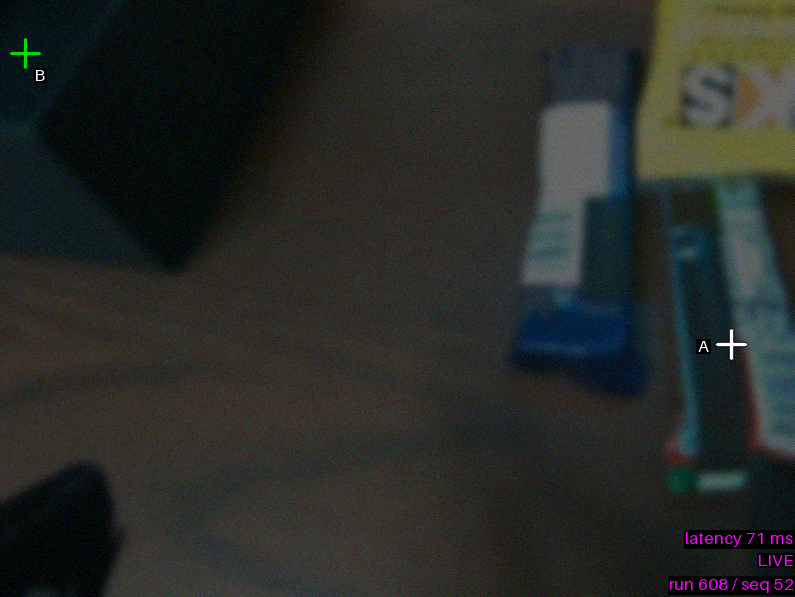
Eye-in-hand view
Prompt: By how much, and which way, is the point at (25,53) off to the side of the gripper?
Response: 20.4 centimetres left

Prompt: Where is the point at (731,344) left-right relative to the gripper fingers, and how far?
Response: 8.3 centimetres right

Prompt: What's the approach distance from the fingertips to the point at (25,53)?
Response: 27.5 centimetres

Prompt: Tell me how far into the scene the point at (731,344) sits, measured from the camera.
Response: 17.6 centimetres

